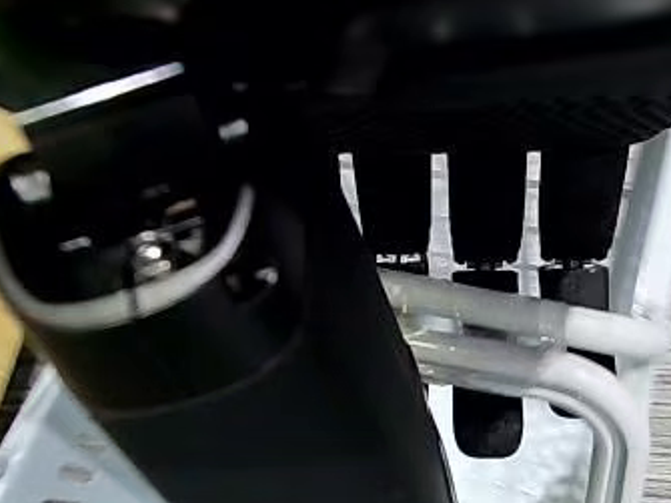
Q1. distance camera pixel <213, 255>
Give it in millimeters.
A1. 56 mm.

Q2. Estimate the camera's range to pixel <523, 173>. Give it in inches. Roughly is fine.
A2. 5 in.

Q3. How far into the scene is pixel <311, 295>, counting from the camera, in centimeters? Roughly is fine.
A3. 6 cm.

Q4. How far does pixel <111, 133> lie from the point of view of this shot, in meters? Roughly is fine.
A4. 0.06 m.

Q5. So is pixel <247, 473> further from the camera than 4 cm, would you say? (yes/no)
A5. Yes.

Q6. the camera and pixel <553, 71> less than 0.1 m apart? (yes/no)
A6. Yes.

